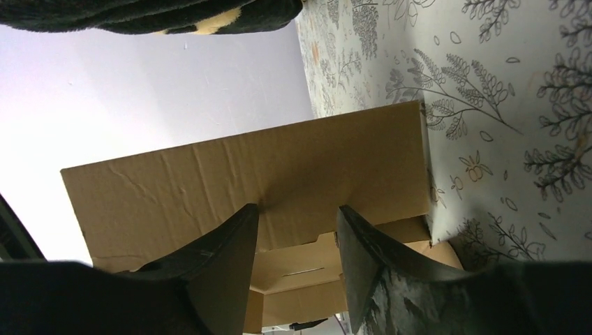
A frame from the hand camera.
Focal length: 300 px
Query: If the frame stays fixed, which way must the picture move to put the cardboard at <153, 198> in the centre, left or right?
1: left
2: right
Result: 2
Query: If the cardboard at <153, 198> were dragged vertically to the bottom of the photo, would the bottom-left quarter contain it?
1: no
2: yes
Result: 2
